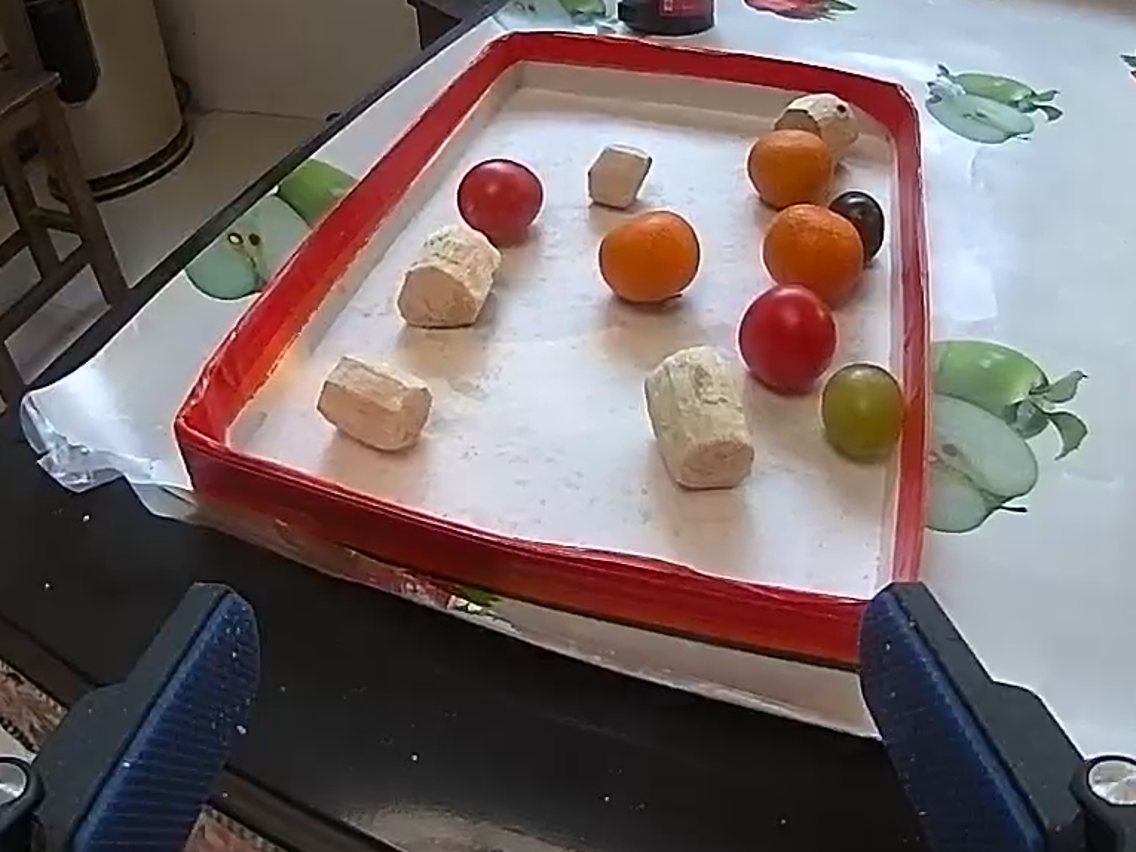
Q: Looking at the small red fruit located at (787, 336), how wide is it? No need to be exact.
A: 3 centimetres.
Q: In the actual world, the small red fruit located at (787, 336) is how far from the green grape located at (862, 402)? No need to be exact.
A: 3 centimetres.
